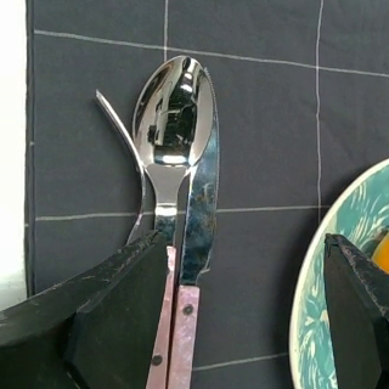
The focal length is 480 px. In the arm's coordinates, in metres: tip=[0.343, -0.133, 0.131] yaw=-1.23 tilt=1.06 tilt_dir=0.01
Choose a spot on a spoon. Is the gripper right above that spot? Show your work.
Spoon: pixel (174, 126)
Spot straight below the gripper: (144, 237)
Gap right in the picture ≈ 0.006 m
Gap up in the picture ≈ 0.054 m
Picture right, in the arm's axes = (cos(yaw), sin(yaw)) = (cos(-1.23), sin(-1.23)) = (0.334, -0.942)
Picture up, in the arm's axes = (-sin(yaw), cos(yaw)) = (0.942, 0.334)
Move = gap right × picture right + gap up × picture up = 0.006 × (0.334, -0.942) + 0.054 × (0.942, 0.334) = (0.053, 0.012) m
New position = tip + move = (0.343, -0.133) + (0.053, 0.012) = (0.396, -0.121) m
Distance to move = √(0.053² + 0.012²) = 0.054 m
Lined up (within 0.02 m)? 0.054 ≥ 0.02, so no
